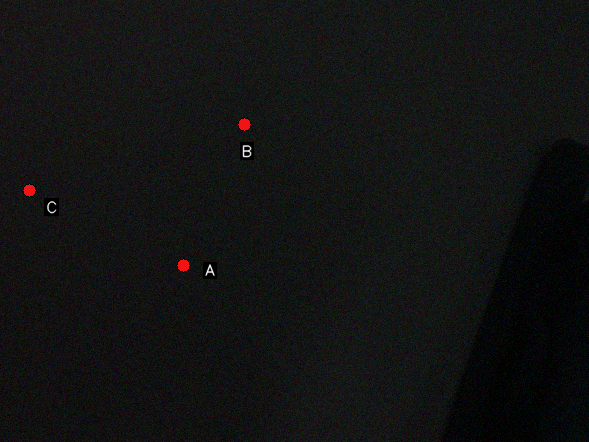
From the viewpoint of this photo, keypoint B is 0.143 m away.
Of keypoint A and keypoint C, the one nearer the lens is keypoint C.
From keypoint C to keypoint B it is 0.047 m.
